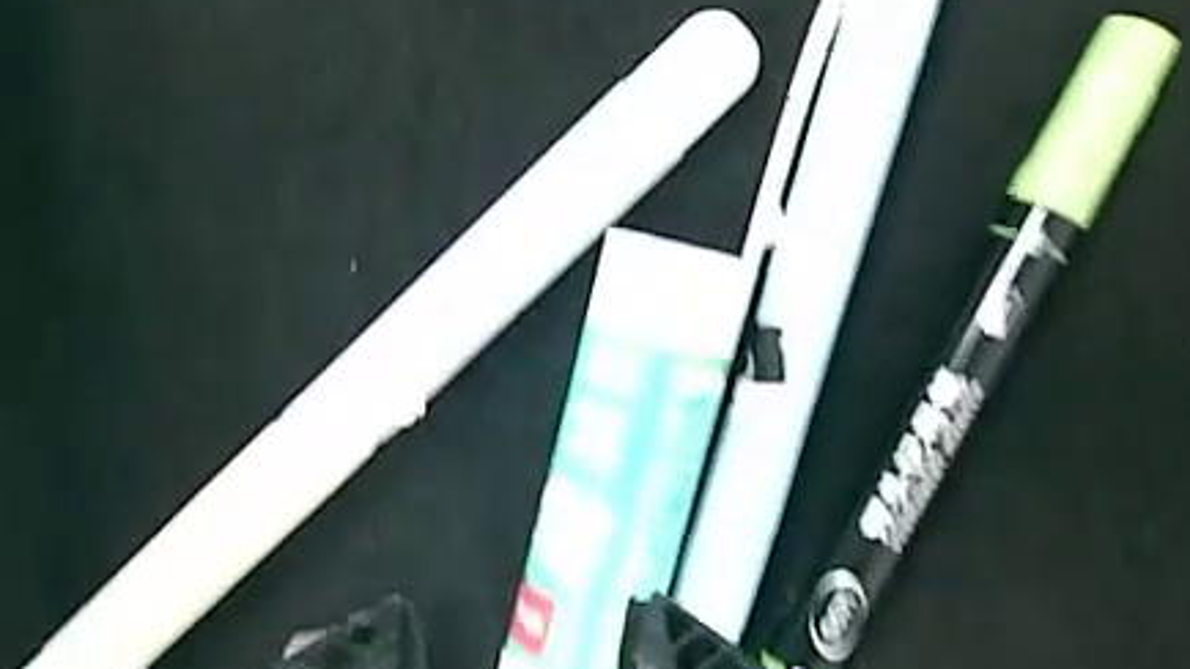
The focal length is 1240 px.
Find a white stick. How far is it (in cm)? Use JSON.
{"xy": [374, 393], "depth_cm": 17.1}
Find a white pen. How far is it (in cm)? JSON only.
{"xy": [881, 4], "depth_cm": 16.0}
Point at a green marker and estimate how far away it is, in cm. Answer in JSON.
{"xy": [1062, 182], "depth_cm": 16.2}
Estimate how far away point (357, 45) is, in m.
0.166
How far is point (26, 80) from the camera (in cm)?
16.8
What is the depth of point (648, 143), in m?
0.164
